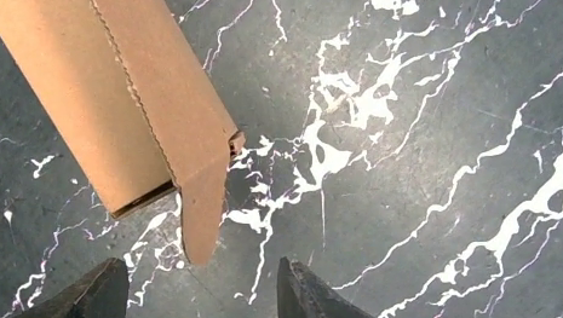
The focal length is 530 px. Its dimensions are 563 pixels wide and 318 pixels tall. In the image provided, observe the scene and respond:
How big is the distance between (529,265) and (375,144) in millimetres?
104

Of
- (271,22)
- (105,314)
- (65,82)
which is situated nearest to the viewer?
(105,314)

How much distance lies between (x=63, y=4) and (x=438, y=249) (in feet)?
0.700

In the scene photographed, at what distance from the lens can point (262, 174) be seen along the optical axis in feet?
0.898

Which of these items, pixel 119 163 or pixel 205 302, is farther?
pixel 205 302

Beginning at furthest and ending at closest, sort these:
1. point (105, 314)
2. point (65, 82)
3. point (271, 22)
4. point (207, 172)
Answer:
point (271, 22)
point (65, 82)
point (207, 172)
point (105, 314)

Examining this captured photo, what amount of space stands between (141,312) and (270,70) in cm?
14.8

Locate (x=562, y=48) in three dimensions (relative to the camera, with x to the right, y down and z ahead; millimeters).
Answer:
(134, -52, 273)

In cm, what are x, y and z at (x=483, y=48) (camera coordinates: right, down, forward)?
(9.7, -5.3, 27.2)

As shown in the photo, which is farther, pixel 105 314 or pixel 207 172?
pixel 207 172

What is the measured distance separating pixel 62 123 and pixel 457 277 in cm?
21.3

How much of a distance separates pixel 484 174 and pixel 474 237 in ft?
0.108

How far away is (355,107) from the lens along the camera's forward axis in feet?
0.894

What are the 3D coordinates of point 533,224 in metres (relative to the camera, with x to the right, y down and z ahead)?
(0.129, 0.034, 0.282)

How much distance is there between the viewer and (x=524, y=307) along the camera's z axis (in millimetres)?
286

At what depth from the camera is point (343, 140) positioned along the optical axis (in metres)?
0.274

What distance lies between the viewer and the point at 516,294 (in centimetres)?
28.5

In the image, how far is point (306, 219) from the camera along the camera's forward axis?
27.7 centimetres

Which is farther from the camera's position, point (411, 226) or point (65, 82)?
point (411, 226)

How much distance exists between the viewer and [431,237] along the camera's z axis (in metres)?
0.280

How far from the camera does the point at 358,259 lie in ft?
0.919

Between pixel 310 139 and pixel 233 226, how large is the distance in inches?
2.39

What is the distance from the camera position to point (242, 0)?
26.5 centimetres
